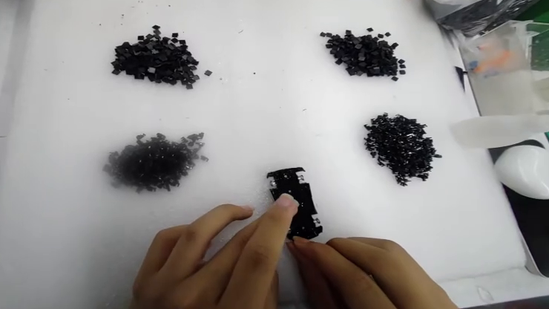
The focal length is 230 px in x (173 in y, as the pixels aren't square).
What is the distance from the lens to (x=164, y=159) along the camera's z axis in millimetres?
167

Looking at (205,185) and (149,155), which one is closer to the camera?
(149,155)

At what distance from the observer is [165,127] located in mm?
175

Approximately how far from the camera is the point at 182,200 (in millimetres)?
174

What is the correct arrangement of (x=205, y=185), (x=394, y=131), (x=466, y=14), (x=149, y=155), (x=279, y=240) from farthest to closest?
(x=466, y=14)
(x=394, y=131)
(x=205, y=185)
(x=149, y=155)
(x=279, y=240)

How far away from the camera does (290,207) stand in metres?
0.155

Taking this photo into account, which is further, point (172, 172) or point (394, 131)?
point (394, 131)

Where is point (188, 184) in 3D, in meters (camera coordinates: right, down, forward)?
(-0.068, 0.031, 0.176)

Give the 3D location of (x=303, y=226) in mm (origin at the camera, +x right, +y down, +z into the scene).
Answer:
(19, 72, 194)

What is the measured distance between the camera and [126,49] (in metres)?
0.167

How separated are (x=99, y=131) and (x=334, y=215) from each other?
0.207 meters

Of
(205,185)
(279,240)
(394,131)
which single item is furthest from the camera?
(394,131)

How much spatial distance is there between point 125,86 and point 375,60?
0.234 m

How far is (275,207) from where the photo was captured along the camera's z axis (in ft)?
0.496

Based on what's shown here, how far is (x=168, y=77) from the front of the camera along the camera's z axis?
0.177m

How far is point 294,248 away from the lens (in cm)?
17.9

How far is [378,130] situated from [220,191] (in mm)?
155

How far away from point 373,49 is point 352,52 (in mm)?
21

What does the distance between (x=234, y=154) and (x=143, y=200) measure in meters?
0.083

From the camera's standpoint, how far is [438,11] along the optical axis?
261mm

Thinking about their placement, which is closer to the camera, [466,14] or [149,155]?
[149,155]

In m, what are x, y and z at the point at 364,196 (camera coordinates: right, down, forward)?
(0.071, 0.045, 0.213)

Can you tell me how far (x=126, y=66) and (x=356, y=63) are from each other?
214mm
